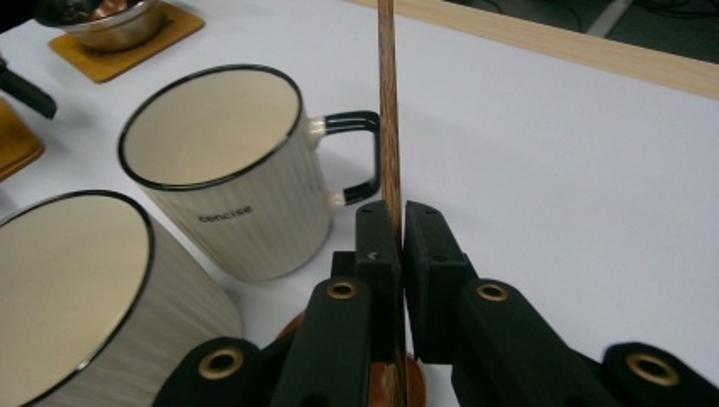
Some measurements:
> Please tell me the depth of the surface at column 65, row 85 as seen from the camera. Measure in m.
0.389 m from the camera.
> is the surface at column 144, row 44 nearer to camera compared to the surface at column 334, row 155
No.
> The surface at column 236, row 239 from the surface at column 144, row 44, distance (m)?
approx 0.353 m
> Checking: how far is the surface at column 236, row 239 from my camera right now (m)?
The surface at column 236, row 239 sits about 0.182 m away.
